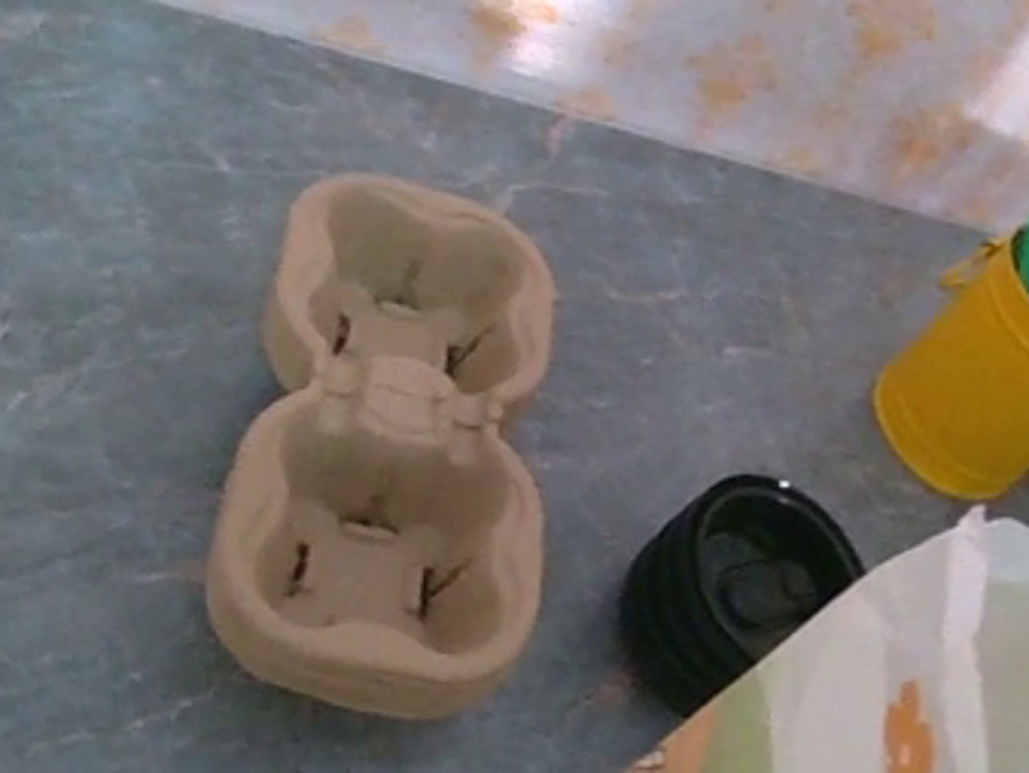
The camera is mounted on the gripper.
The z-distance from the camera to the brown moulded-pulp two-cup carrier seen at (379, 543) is 43.5cm.
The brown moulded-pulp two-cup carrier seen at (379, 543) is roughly 9.5cm across.
